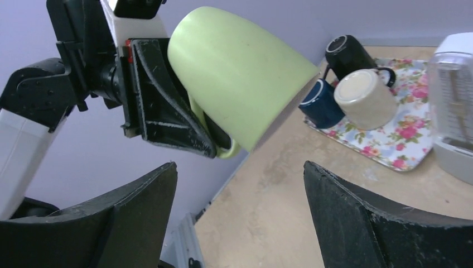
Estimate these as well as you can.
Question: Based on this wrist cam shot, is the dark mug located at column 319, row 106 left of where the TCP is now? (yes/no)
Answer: no

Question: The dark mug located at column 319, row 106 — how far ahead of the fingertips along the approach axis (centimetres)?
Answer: approx. 32.1 cm

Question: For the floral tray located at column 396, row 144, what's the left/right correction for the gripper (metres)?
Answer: 0.274 m right

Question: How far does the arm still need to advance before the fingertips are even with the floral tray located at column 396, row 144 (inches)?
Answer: approx. 7.7 in

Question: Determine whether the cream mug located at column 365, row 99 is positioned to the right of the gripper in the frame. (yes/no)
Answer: yes

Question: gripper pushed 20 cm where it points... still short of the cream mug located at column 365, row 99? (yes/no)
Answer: yes

